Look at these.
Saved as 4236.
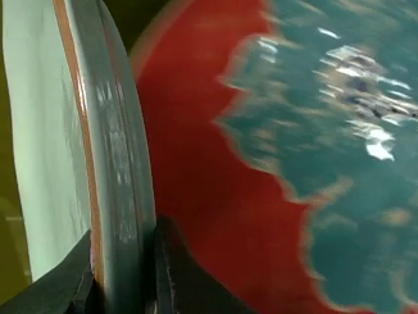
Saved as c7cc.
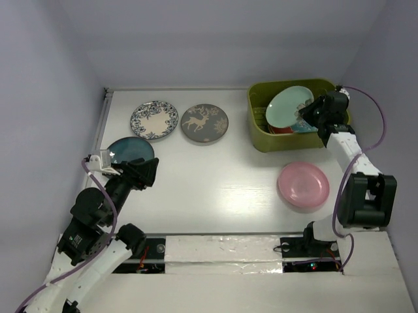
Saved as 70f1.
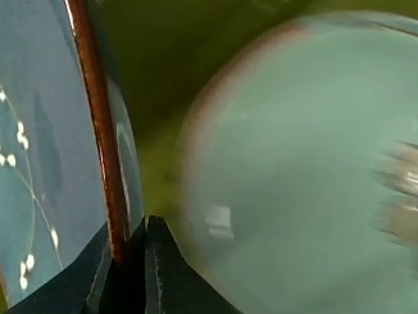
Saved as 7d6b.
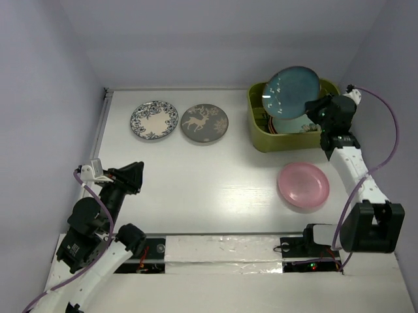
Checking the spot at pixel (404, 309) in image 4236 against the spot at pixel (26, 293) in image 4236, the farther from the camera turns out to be the spot at pixel (404, 309) in image 4236.
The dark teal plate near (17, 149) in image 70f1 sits 22.9 cm from the camera.
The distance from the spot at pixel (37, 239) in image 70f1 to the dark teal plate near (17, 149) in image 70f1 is 4.4 cm.
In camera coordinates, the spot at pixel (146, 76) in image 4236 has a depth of 26.8 cm.
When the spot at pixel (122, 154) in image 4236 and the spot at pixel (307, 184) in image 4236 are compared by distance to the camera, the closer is the spot at pixel (122, 154) in image 4236.
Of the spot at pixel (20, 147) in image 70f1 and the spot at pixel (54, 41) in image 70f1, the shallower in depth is the spot at pixel (54, 41) in image 70f1.
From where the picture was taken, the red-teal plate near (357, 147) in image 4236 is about 25.0 cm away.
